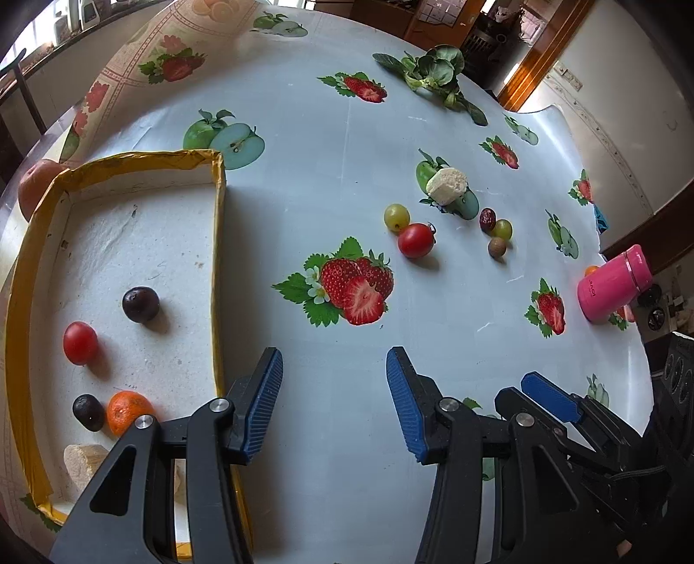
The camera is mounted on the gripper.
The range from the camera to the tablecloth near 347,143 is 25 cm.
The depth of the orange mandarin near 129,411 is 11 cm.
The distance from the dark plum near 140,305 to the yellow-edged tray near 213,260 is 6 cm.
